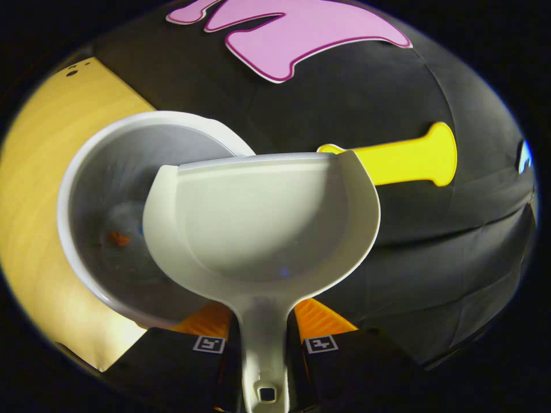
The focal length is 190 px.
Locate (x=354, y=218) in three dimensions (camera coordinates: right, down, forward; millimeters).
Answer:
(74, 12, 161)

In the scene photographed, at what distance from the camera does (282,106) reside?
0.877 ft

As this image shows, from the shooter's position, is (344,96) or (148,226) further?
(344,96)

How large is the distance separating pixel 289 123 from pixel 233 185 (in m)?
0.195

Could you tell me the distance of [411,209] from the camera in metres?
0.333

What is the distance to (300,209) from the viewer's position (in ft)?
0.565

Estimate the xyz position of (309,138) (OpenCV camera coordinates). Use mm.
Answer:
(62, -140, 310)

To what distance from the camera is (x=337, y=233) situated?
16.2 cm

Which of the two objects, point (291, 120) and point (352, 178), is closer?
point (352, 178)

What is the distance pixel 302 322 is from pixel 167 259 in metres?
0.109

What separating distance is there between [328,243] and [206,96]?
0.351 m

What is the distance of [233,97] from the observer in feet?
0.890

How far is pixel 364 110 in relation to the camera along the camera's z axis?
0.223 m

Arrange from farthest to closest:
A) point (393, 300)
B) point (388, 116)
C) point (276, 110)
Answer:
point (393, 300) > point (276, 110) > point (388, 116)

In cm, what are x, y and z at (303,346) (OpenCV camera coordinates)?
(1.5, 7.4, 6.2)

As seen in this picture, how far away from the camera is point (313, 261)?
15.2cm

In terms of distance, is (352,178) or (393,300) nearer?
(352,178)

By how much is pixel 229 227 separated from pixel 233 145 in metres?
0.104

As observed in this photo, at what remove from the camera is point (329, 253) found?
0.503 feet

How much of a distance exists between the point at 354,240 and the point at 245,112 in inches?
11.80

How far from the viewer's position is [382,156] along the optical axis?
0.277m

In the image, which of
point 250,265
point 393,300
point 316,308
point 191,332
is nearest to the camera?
point 191,332
